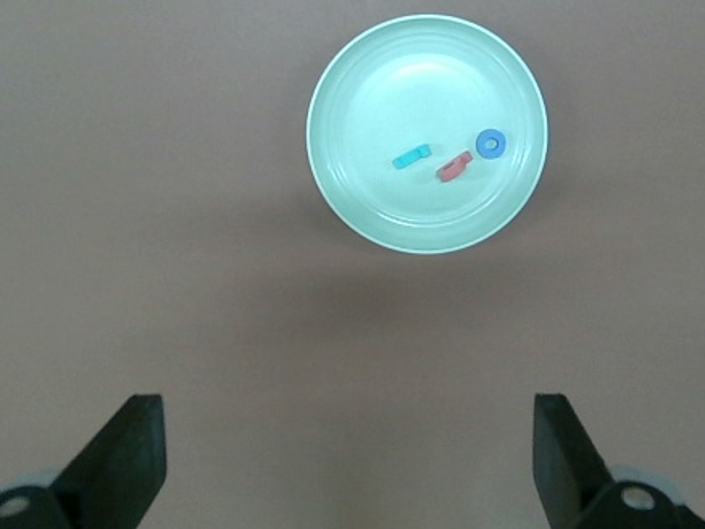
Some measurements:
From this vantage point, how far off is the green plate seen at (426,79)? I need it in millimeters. The green plate seen at (426,79) sits about 525 mm away.
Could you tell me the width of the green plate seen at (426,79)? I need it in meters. 0.20 m, roughly.
